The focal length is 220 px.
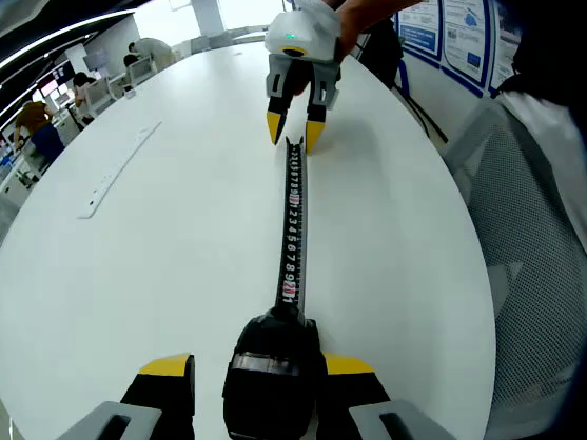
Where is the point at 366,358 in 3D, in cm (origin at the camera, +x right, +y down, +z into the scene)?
(6.3, 10.9, 15.0)

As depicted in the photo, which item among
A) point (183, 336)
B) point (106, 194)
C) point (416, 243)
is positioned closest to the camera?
point (183, 336)

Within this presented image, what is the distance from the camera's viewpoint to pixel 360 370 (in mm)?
76

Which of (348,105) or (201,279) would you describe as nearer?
(201,279)

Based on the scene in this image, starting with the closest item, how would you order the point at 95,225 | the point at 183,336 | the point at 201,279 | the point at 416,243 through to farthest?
the point at 183,336 < the point at 201,279 < the point at 416,243 < the point at 95,225

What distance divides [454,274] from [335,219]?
14.9 centimetres

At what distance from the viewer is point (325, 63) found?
0.231 m

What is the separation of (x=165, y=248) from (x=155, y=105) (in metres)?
0.583

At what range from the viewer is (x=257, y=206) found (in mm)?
247

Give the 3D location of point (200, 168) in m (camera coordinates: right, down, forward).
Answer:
(-0.130, -0.076, 0.296)

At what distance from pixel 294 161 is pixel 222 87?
1.473 feet

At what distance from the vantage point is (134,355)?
14.2 cm

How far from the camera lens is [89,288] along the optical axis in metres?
0.180

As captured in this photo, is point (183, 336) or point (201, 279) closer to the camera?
point (183, 336)

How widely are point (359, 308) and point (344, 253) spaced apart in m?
0.056

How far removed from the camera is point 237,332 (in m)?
0.164

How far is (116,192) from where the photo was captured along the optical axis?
0.285 metres

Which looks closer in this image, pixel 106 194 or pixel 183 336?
pixel 183 336

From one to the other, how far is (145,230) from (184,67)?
1.183 meters

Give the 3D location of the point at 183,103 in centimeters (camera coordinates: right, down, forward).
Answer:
(-28.0, -32.6, 49.5)

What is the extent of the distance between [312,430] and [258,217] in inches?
8.29

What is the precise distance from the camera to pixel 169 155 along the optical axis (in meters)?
0.331

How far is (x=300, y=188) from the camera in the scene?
0.251 m
